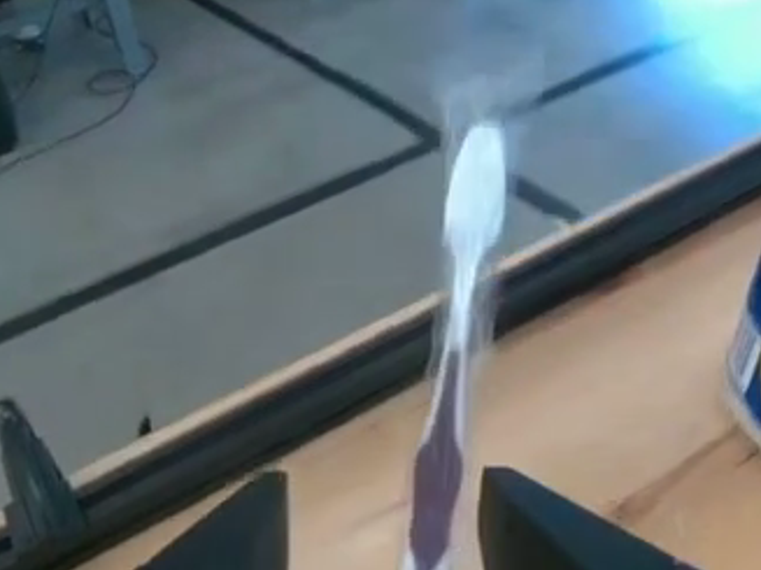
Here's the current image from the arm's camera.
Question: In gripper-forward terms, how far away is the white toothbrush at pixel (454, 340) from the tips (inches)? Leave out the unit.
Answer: 2.8

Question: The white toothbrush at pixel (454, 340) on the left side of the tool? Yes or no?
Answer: No.

